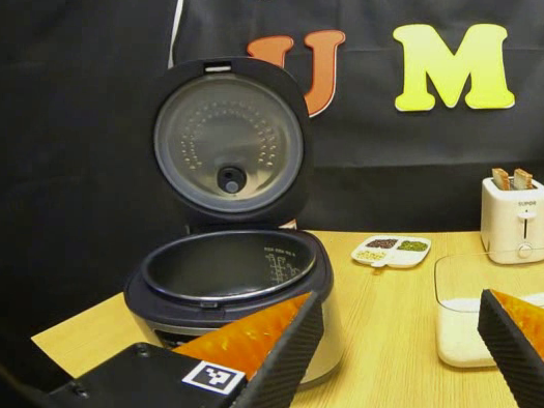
What is the distance between the camera and the spot at (130, 136) (cm)? Roughly is fine.
Answer: 99
Of the two, the open rice cooker @ (219, 273) and the spot at (144, 267), which is closest to the camera?
Answer: spot at (144, 267)
Depth of the spot at (183, 48) from the viewer (cm)? Roughly is fine.
Answer: 103
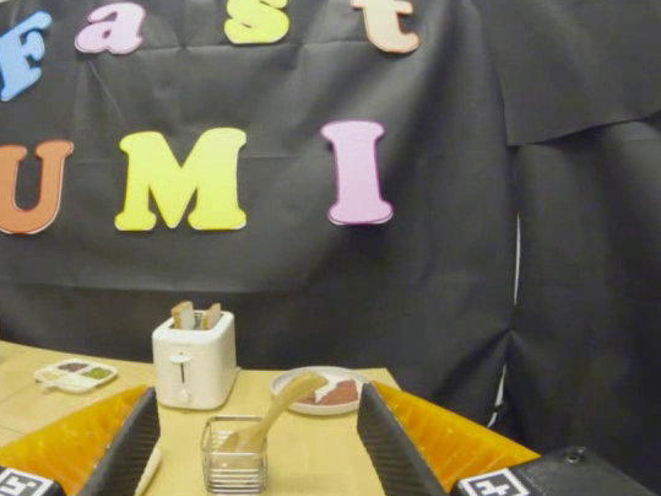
What is the distance between the camera and the wooden spoon @ (282, 405) (cm)? Roughly is fine.
Answer: 41
Of the two, the chopstick holder @ (236, 461) and the spot at (42, 232), which is closest to the camera?
Answer: chopstick holder @ (236, 461)
Depth of the spot at (278, 400) from the viewer (cm)? Roughly is fine.
Answer: 41
